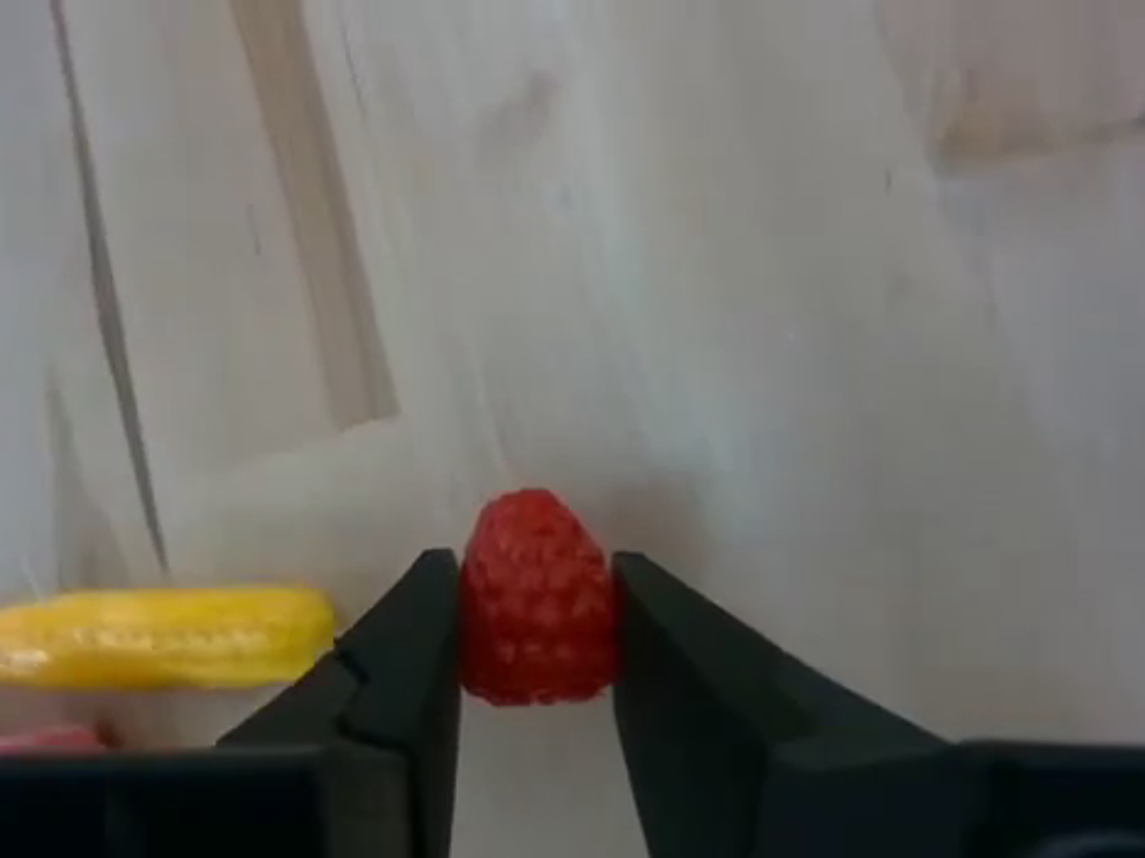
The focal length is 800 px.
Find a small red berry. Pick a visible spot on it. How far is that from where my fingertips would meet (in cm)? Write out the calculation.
Where the fingertips would meet: pixel (531, 587), depth ≈ 11.0 cm
Small red berry: pixel (535, 567), depth ≈ 9.5 cm
Forward = object depth − fingertip depth = 9.5 − 11.0 = -1.5 cm
Right of the fingertips ≈ -0.1 cm
Down from the fingertips ≈ -0.5 cm
Straight-line distance = √(forward² + right² + down²) = √((-1.5)² + (-0.1)² + (-0.5)²) = 1.6 cm
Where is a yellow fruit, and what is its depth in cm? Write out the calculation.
Position in the image: (236, 636)
Edges: (134, 592), (134, 687)
Span in pixels = 687 − 592 = 95 px
Physical span ≈ 1.5 cm
Depth = focal length × physical span ÷ span in pixels = 800 × 1.5 ÷ 95 = 12.6 cm
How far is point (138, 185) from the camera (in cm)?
14.0
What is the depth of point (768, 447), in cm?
11.8
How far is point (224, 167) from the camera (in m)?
0.14
